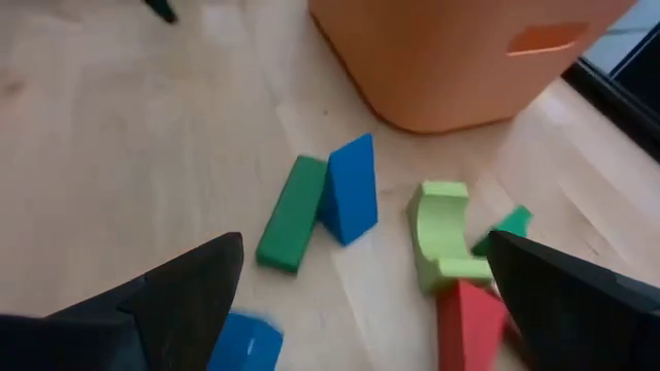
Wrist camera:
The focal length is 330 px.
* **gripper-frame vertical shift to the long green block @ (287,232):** down by 3.4 centimetres
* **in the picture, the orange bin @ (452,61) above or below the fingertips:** above
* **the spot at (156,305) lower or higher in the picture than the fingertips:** lower
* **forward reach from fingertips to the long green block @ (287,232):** 7.1 centimetres
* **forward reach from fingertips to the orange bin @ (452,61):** 12.5 centimetres
